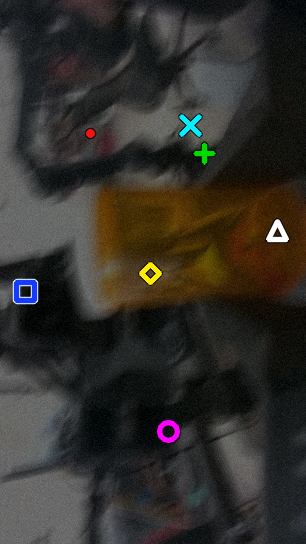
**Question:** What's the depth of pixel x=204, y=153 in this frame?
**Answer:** 73 cm from the camera.

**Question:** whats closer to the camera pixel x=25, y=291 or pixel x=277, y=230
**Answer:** Pixel x=277, y=230 is in front.

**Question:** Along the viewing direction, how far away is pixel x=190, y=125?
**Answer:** Pixel x=190, y=125 sits about 244 cm away.

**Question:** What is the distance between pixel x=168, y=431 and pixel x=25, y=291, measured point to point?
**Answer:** The distance is about 14 cm.

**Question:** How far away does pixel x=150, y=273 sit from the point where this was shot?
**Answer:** I'd estimate 8 cm.

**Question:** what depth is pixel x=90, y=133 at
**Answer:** Estimated at 510 cm.

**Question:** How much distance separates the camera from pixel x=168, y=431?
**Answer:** 18 cm.

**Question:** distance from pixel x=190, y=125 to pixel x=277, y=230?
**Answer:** About 270 cm apart.

